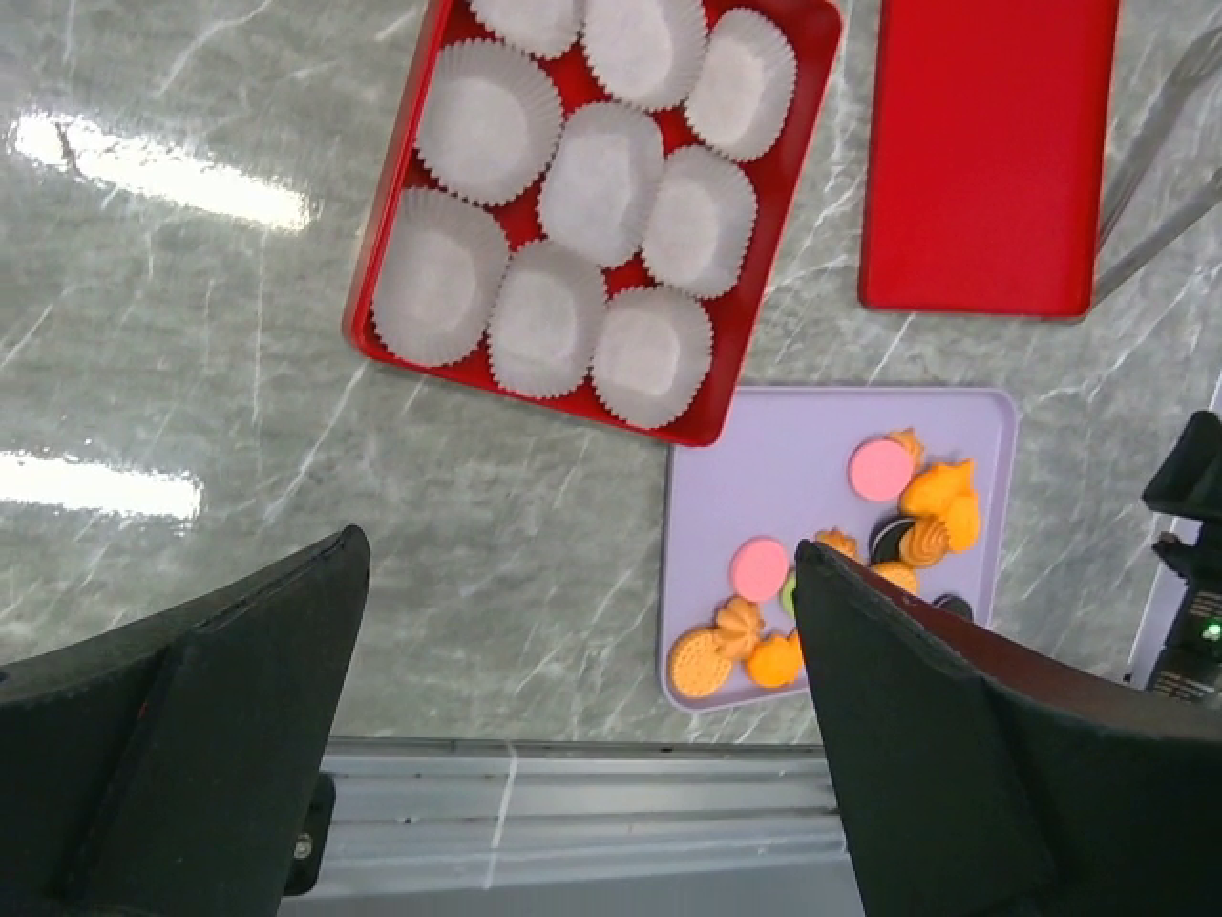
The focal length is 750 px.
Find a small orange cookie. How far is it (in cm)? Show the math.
Position in the image: (697, 667)
Edges: (671, 680), (717, 653)
Size in the image = √((717 − 671)² + (680 − 653)²) = 53 px
Real size ≈ 3.6 cm
Depth = focal length × real size ÷ size in the image = 750 × 3.6 ÷ 53 = 50.9 cm
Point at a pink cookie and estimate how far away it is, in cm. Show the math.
Position in the image: (760, 562)
Edges: (744, 598), (773, 540)
Size in the image = √((773 − 744)² + (598 − 540)²) = 65 px
Real size ≈ 4.4 cm
Depth = focal length × real size ÷ size in the image = 750 × 4.4 ÷ 65 = 50.8 cm
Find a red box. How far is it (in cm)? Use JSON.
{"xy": [736, 316], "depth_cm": 42.4}
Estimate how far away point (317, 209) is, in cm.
36.6
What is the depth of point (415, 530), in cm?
41.5
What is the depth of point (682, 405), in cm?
44.1
